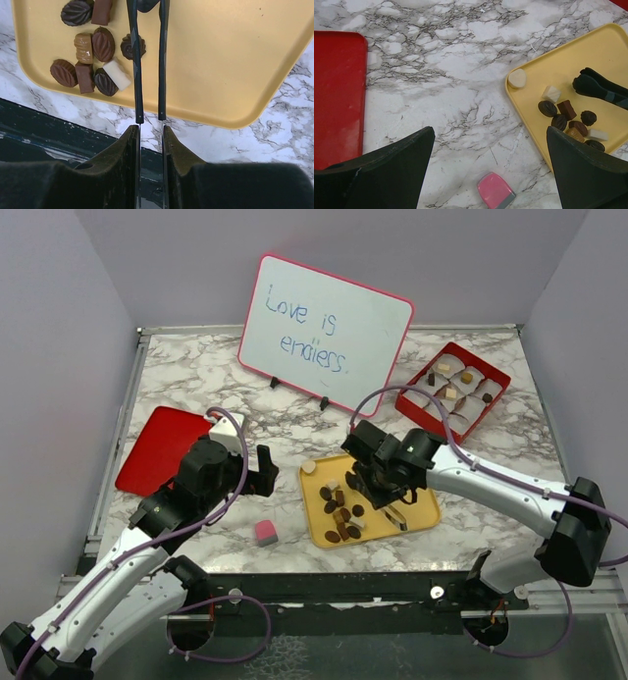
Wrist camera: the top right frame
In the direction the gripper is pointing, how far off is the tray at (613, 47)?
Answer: 27.4 centimeters
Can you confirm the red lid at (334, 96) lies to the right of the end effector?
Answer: No
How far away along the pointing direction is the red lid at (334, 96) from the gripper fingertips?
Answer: 11.0 centimeters
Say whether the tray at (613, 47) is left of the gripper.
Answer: No
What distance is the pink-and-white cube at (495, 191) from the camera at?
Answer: 28.0 centimeters
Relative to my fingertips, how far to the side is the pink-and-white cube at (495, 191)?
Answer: Right 0.3 centimeters
